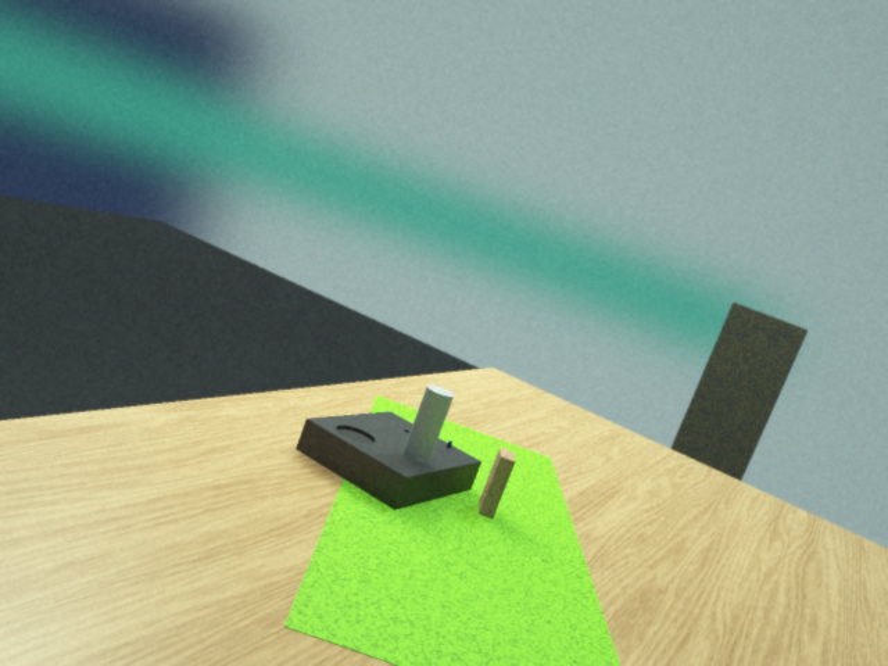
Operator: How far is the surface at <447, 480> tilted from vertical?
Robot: around 0°
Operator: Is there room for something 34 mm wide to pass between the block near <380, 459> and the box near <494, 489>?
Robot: no
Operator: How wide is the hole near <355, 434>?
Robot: around 35 mm
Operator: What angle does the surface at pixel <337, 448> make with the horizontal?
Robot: around 90°
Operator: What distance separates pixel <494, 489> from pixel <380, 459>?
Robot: around 106 mm
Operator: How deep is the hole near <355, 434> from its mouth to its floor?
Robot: around 4 mm
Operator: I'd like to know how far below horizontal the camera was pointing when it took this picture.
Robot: around 9°
